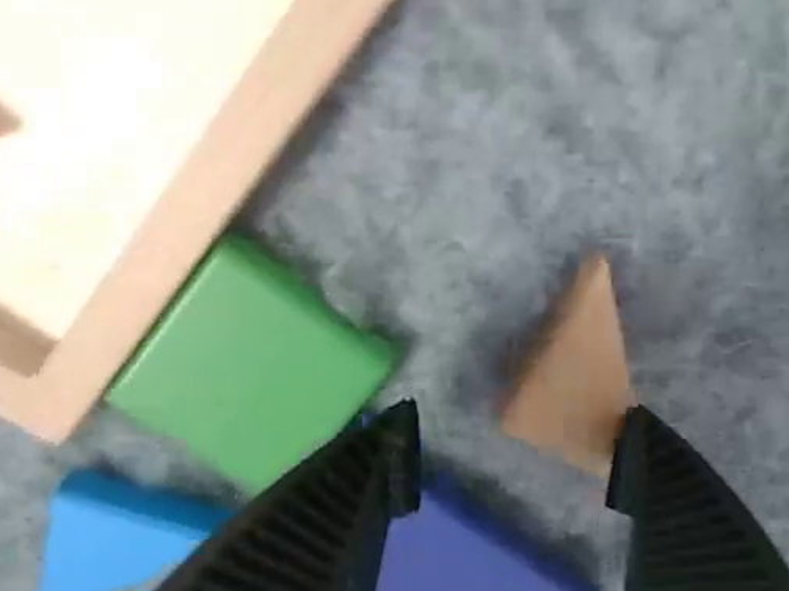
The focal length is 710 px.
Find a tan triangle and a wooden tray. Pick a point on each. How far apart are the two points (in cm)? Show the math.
Tan triangle: pixel (573, 369), depth ~ 11.9 cm
Wooden tray: pixel (229, 190), depth ~ 10.6 cm
Offset across the image ~ 6.0 cm
Depth offset = 11.9 - 10.6 = 1.3 cm
Distance = sqrt(offset across the image**2 + depth offset**2) = sqrt(6.0**2 + 1.3**2) = 6.1 cm
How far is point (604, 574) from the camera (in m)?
0.146
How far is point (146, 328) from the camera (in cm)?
11.4
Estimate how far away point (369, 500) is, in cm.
10.2
